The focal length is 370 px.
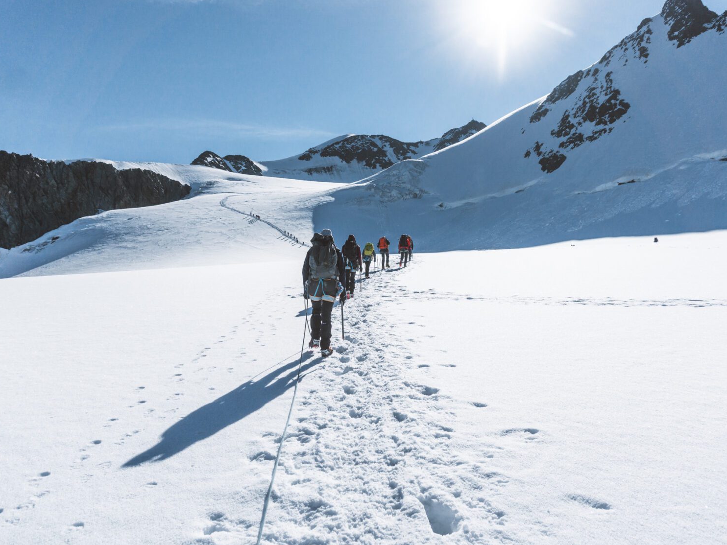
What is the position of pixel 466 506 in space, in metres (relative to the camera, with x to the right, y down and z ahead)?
(0.75, 1.71, 2.64)

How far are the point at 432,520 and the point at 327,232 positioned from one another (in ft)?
17.2

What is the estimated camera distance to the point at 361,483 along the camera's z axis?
3097 millimetres

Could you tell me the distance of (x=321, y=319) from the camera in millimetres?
6928

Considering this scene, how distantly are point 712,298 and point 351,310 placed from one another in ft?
29.5

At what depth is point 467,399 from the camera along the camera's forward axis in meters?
4.33

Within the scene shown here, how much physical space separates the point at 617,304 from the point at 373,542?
9.00m

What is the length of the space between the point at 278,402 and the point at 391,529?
2.52 meters

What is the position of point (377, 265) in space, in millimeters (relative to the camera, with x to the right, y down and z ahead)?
(948, -502, 25147)

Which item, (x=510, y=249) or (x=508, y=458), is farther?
(x=510, y=249)

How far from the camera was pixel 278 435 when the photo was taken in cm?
389

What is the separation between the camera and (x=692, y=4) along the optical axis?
75148 mm

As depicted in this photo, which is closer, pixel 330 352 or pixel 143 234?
pixel 330 352

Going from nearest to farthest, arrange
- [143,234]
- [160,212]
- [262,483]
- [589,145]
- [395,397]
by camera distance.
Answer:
[262,483], [395,397], [143,234], [160,212], [589,145]

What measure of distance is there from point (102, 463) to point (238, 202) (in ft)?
216

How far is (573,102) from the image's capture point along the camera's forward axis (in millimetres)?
78203

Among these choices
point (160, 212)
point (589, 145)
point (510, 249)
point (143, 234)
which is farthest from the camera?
point (589, 145)

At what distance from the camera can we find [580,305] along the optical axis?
30.0 feet

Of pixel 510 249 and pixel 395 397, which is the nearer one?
pixel 395 397

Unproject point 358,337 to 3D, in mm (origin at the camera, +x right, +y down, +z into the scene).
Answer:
(-113, 1372, 7723)

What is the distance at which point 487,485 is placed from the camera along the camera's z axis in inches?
112

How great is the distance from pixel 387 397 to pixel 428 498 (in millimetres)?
1846

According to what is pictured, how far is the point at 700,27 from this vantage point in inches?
2860
